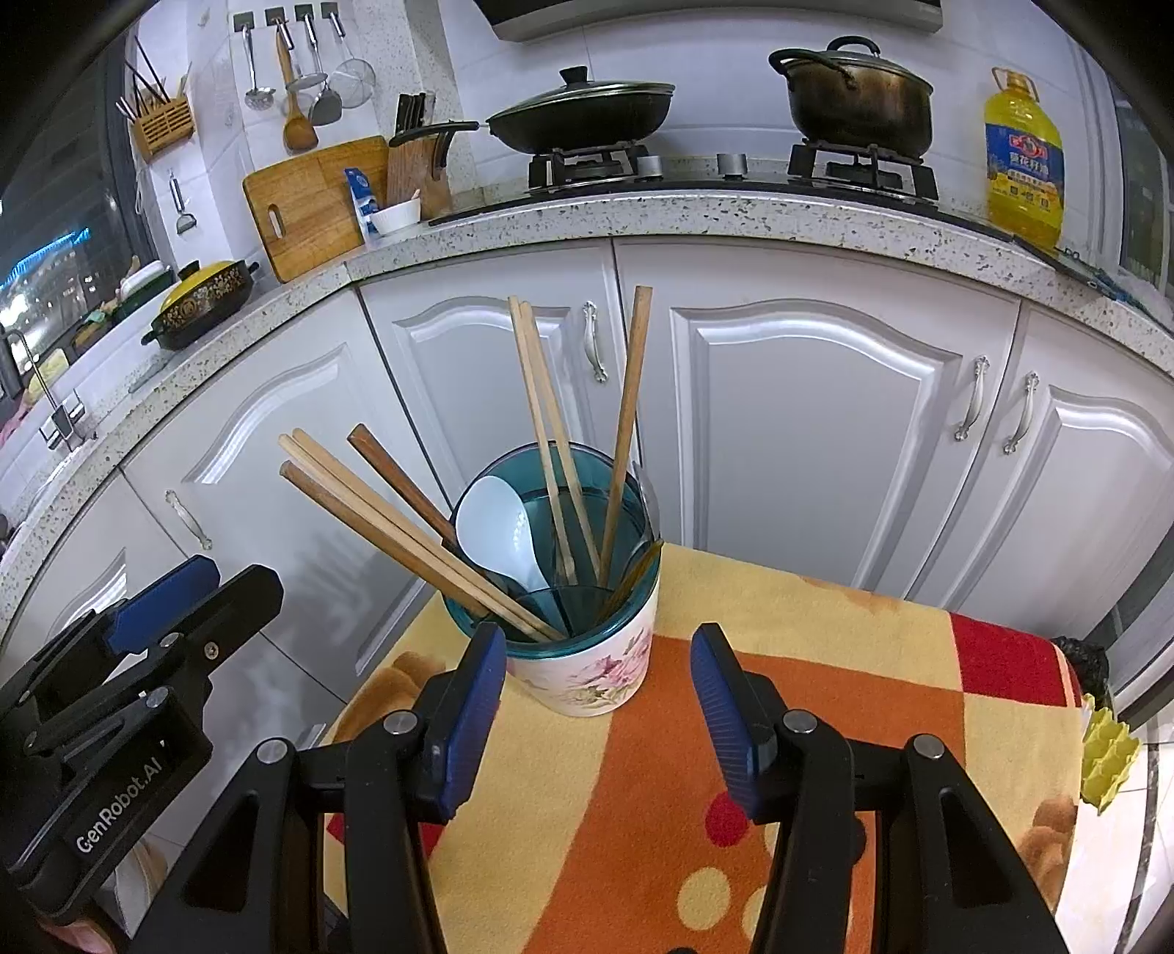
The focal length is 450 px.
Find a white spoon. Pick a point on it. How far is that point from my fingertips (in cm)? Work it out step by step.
Where the fingertips would meet: pixel (595, 645), depth: about 12.9 cm
White spoon: pixel (495, 538), depth: about 25.7 cm
Ahead = object depth - fingertip depth = 25.7 - 12.9 = 12.8 cm
Right of the fingertips: about -5.7 cm
Down from the fingertips: about -2.6 cm
Distance = sqrt(ahead^2 + right^2 + down^2) = sqrt(12.8^2 + (-5.7)^2 + (-2.6)^2) = 14.3 cm
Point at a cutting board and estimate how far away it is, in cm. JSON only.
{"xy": [299, 200], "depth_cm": 61.7}
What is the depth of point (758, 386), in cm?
47.3
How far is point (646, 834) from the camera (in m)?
0.224
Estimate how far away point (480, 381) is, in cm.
64.9
